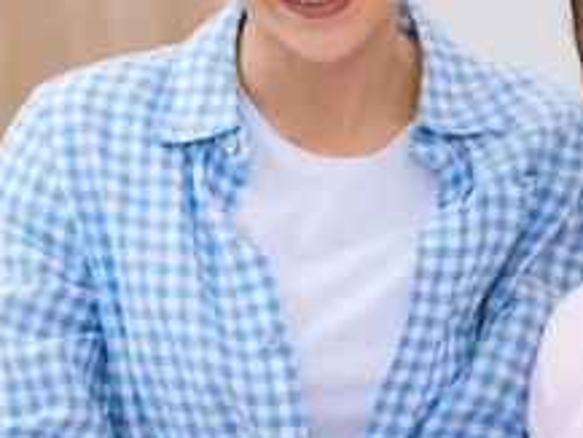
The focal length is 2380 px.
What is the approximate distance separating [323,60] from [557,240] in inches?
9.4

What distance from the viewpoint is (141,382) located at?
185 cm

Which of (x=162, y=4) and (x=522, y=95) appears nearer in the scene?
(x=522, y=95)

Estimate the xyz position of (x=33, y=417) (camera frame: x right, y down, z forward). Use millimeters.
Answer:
(-191, 147, 1766)

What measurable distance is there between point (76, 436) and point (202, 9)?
6.30ft

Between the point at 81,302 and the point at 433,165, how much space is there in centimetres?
30

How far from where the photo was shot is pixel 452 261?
5.97 feet

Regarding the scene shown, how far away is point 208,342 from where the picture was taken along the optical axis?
182 centimetres

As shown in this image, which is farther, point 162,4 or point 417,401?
point 162,4

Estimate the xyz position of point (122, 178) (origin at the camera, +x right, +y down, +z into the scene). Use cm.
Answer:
(-13, -3, 184)

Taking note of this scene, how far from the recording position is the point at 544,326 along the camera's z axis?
6.05 ft

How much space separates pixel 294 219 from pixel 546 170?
0.20 m

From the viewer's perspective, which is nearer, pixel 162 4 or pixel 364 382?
pixel 364 382

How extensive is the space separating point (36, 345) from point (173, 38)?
1.86 m

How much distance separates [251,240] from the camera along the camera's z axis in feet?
6.05

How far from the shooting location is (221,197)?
6.09 ft

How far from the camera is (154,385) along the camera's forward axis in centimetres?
184

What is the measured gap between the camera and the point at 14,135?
1883 millimetres

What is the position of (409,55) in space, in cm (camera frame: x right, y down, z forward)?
(10, -13, 195)

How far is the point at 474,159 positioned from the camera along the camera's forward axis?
1856 millimetres

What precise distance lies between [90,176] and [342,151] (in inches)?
8.0
